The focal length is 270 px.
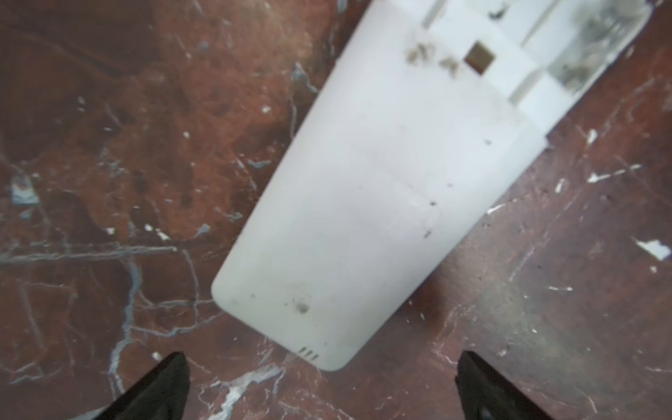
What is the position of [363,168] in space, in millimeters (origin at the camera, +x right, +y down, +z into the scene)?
(7, -10, 71)

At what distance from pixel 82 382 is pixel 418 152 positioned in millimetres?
181

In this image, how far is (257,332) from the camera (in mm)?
112

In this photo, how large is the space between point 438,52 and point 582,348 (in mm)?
117

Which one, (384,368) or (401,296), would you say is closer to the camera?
(401,296)

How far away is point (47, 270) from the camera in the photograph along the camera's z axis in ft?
0.349

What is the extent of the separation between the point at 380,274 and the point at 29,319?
15.7 centimetres

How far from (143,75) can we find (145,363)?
115 millimetres

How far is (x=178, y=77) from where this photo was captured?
8.1cm

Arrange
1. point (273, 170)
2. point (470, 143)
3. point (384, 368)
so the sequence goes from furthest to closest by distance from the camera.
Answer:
1. point (384, 368)
2. point (273, 170)
3. point (470, 143)

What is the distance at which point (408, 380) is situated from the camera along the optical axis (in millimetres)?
117

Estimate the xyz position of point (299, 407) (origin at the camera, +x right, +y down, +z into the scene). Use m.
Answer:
(-0.017, 0.086, 0.126)

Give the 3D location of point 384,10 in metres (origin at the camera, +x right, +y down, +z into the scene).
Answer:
(0.011, -0.041, 0.062)

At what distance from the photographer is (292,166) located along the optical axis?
73mm

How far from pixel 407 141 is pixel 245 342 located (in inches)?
3.92

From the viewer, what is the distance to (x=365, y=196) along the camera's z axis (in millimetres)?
74

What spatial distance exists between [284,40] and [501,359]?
0.133m

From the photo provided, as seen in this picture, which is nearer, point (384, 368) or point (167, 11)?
point (167, 11)

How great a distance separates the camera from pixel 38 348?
0.399 feet

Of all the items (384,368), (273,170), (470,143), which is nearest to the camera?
(470,143)

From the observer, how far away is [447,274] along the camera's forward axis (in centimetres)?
9.9

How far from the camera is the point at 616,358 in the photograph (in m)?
0.109

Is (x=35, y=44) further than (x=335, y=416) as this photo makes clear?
No
